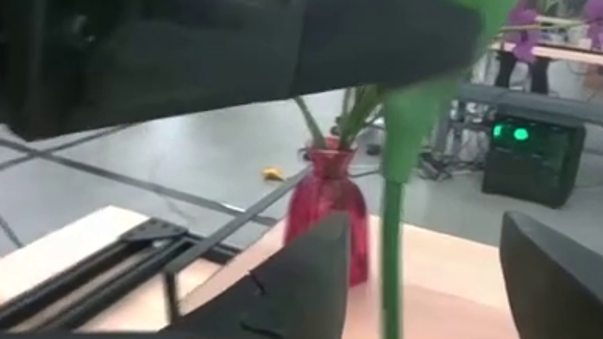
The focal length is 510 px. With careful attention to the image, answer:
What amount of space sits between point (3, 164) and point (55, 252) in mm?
2706

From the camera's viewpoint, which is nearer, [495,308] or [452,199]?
[495,308]

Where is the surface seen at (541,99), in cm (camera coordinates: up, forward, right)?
(40.4, 274.2, 138.3)

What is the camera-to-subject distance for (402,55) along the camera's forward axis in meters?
0.10

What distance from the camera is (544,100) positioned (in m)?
2.72

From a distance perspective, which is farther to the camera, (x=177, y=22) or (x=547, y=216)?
(x=547, y=216)

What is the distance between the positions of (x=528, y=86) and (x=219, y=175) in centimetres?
192.4

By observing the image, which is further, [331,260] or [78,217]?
[78,217]

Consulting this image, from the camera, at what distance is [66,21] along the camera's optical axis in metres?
0.08

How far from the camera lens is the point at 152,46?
9.1 centimetres

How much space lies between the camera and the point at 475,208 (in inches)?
106.04

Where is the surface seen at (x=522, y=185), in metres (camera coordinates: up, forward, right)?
(-0.093, 2.786, 1.277)

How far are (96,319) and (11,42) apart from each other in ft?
1.84

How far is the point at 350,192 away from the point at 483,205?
2.57 meters

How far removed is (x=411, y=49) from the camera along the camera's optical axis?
99 mm

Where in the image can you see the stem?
(391,297)

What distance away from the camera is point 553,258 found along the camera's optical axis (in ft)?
0.24

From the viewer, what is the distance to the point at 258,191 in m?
2.80
